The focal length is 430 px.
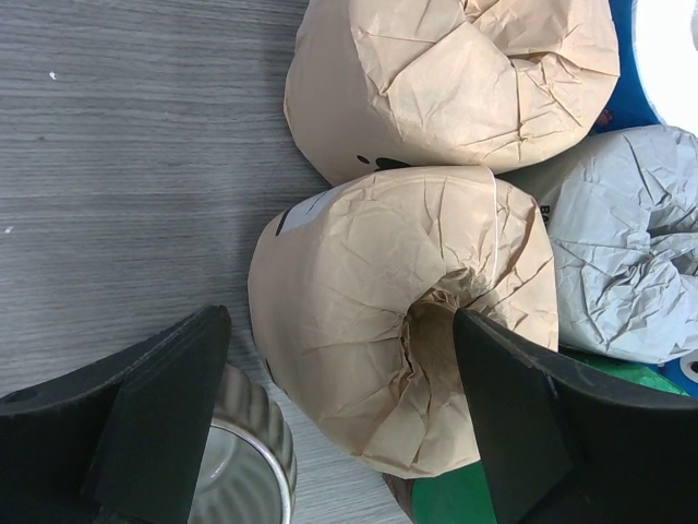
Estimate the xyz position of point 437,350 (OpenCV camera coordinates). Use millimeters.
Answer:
(28, 28, 138)

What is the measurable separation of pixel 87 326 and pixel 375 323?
156 millimetres

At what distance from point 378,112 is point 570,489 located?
0.108 meters

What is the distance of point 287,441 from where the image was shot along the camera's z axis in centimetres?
17.9

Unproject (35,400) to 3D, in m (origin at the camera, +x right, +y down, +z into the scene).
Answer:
(-0.052, 0.023, 0.070)

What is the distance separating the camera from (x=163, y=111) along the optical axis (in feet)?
0.684

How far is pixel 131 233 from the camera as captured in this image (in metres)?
0.207

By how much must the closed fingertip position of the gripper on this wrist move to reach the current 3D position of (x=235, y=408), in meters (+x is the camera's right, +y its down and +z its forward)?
(-0.040, 0.036, 0.012)

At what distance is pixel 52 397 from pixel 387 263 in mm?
83

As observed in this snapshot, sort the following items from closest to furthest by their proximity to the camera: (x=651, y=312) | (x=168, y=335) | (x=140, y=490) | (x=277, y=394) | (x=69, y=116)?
(x=140, y=490), (x=168, y=335), (x=651, y=312), (x=69, y=116), (x=277, y=394)

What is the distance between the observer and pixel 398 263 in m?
0.123

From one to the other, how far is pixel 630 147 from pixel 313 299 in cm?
13.7

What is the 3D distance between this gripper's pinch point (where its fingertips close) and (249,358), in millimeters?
101

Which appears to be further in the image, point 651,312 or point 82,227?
point 82,227

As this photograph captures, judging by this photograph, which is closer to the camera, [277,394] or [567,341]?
[567,341]

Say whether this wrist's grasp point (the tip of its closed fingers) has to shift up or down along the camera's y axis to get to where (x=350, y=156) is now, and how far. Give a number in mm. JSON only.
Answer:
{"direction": "up", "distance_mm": 63}

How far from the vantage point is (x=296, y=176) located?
23.3 centimetres

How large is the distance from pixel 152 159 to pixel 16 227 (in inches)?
2.60

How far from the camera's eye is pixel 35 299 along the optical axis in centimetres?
19.5

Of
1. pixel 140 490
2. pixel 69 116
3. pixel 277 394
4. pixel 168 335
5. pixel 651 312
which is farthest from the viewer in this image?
pixel 277 394

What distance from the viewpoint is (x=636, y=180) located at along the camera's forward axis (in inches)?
6.39

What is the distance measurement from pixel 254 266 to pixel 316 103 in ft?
0.270

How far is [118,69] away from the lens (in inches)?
7.90

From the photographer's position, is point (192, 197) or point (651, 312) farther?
point (192, 197)

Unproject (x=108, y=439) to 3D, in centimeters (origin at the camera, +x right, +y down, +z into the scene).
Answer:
(-4.3, 3.1, 7.5)

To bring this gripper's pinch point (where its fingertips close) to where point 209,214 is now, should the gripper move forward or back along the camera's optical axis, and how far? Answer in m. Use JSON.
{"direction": "forward", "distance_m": 0.070}

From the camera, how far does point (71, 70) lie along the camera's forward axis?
0.638 ft
